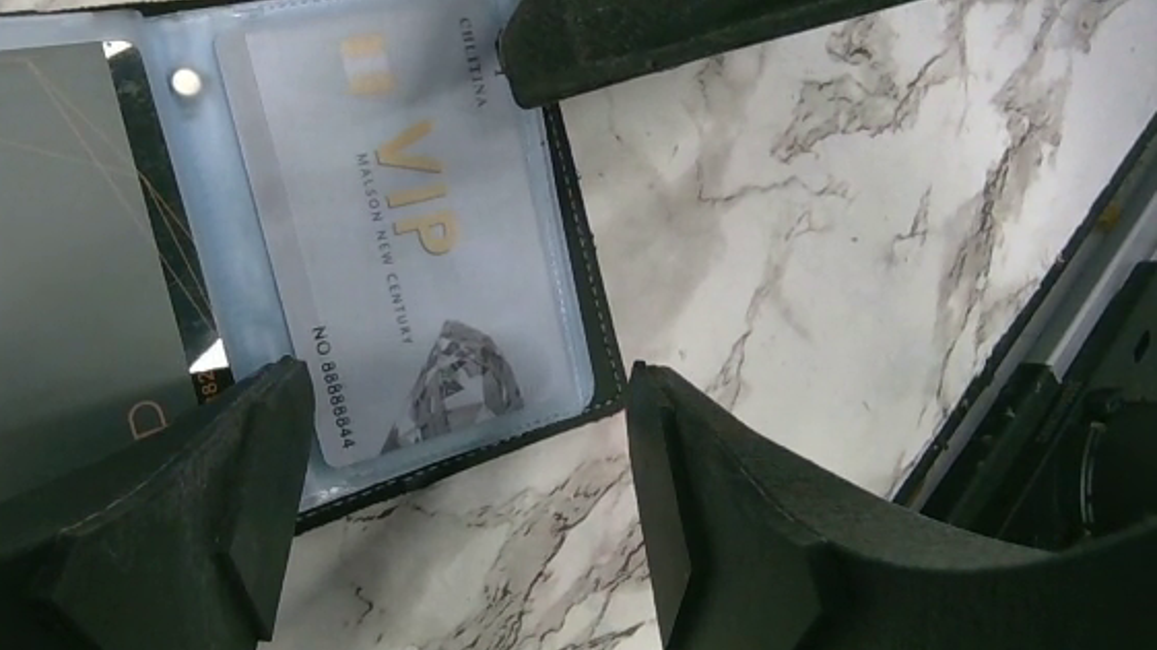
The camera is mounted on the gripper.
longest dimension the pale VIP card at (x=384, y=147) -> 9 centimetres or so.
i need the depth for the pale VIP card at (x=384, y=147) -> I'd say 16 centimetres.
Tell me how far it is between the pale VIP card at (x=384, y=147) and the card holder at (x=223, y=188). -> My estimate is 3 centimetres.
